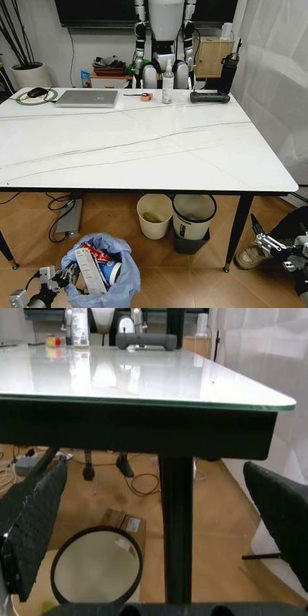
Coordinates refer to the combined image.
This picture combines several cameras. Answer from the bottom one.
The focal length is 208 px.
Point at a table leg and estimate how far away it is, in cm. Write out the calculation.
Location: (177, 526)
Opposite edges: (163, 529), (192, 529)
Span in pixels = 192 − 163 = 29 px
Real span ≈ 4.3 cm
Distance = focal length × real span ÷ span in pixels = 208 × 4.3 ÷ 29 = 30.8 cm
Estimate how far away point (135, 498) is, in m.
1.495
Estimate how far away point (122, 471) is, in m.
1.373
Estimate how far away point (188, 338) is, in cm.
203.9
